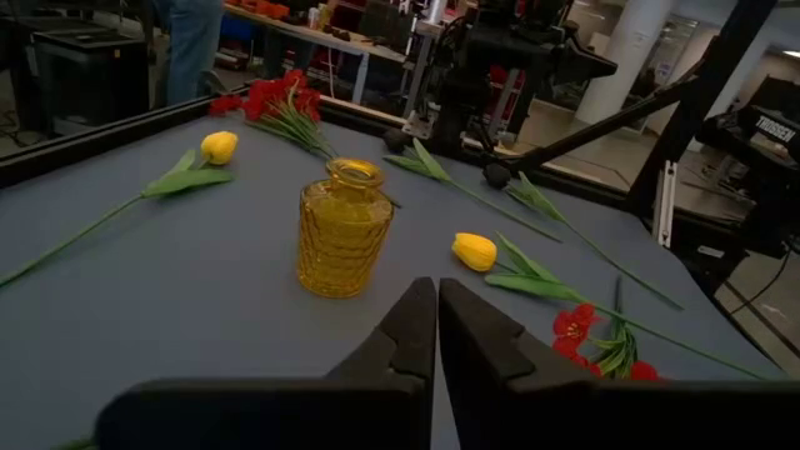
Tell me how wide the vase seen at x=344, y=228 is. 6.9 cm
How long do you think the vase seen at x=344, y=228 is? 11.4 cm
